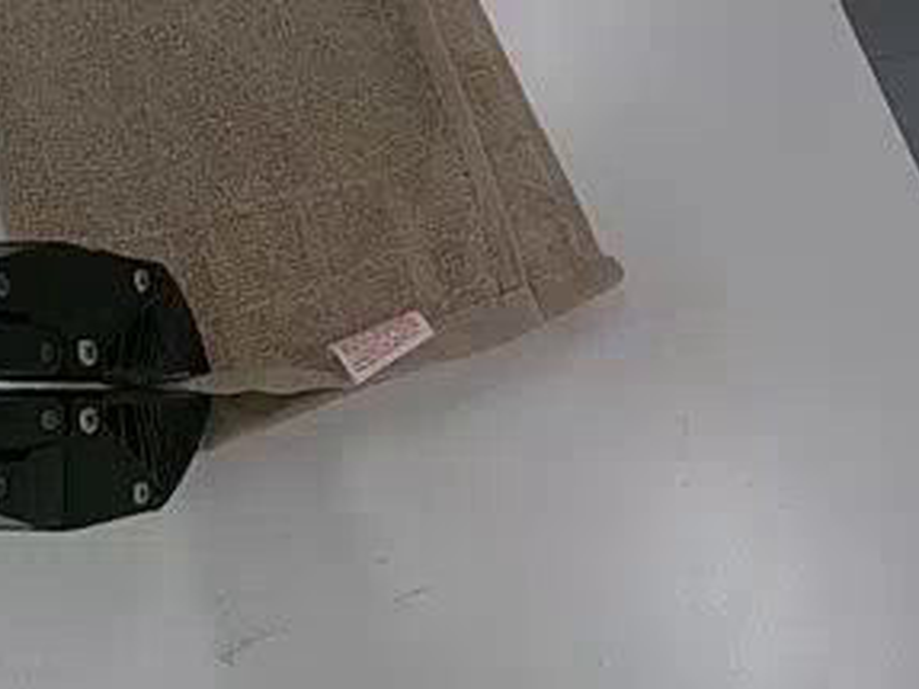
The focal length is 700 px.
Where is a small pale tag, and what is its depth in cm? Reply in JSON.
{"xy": [373, 347], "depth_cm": 21.6}
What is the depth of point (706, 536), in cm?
23.9
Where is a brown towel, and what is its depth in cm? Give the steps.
Pixel: (289, 145)
Edges: (35, 236), (515, 76)
Apparent span = sqrt((515 - 35)**2 + (236 - 76)**2) = 506 px
Real span ~ 17.0 cm
Depth = focal length * real span / apparent span = 700 * 17.0 / 506 = 23.5 cm
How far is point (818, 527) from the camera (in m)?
0.250
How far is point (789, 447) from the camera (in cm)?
25.5
